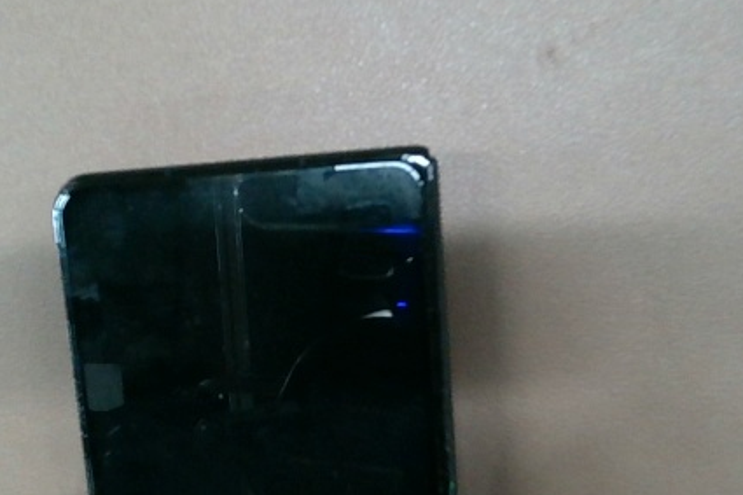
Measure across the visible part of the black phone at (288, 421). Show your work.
True size: about 6.7 cm
Edges: (83, 434), (449, 411)
Size in pixels = sqrt((449 - 83)^2 + (434 - 411)^2) = 367 px
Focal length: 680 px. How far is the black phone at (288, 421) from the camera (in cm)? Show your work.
Distance = focal length * true size / size in pixels = 680 * 6.7 / 367 = 12.4 cm
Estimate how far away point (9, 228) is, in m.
0.135
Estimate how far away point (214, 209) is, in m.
0.116
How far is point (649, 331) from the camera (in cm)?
12.6
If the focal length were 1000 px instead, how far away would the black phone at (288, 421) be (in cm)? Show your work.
Distance = focal length * true size / size in pixels = 1000 * 6.7 / 367 = 18.3 cm
